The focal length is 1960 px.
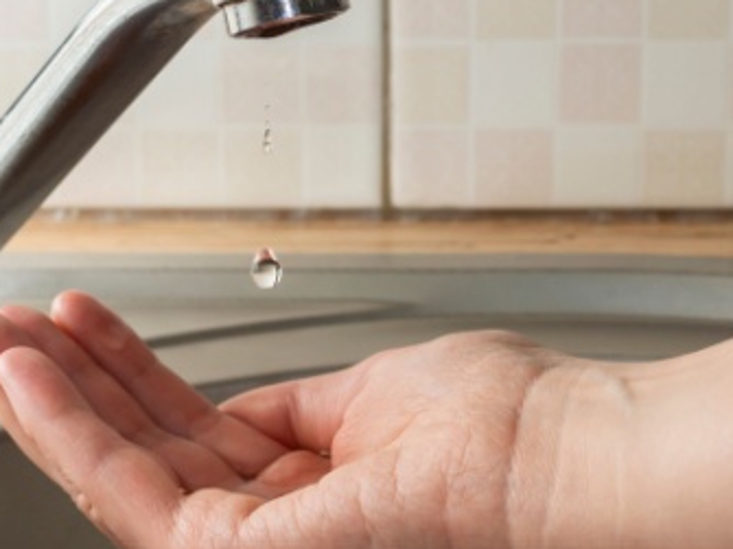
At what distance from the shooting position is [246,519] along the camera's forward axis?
620 millimetres

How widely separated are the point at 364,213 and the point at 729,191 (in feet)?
0.68

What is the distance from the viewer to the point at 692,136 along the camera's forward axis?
1.10 metres

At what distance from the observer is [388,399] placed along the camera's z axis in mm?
702

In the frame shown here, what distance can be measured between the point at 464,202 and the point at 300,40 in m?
0.13

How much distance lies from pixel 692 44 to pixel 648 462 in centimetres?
55

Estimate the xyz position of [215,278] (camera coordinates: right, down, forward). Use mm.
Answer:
(-78, 2, 1020)

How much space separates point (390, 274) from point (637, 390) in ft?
1.34

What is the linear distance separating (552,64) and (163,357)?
11.7 inches

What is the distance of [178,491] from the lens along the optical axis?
656mm

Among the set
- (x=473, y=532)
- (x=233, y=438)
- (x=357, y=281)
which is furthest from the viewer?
(x=357, y=281)

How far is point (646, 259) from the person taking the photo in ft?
3.38

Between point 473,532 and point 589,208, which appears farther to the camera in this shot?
point 589,208

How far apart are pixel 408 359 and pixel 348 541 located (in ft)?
0.39

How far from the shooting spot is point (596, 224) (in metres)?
1.12

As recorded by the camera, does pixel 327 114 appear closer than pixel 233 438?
No

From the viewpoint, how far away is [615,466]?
1.93 feet

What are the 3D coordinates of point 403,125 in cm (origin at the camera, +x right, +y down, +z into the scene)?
(2, -8, 110)

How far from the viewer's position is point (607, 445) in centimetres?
60

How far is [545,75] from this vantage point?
1093 mm

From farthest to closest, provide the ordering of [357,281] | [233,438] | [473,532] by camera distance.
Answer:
[357,281] > [233,438] > [473,532]

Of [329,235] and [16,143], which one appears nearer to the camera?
[16,143]

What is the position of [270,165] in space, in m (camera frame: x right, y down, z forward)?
(-0.05, -0.06, 1.11)
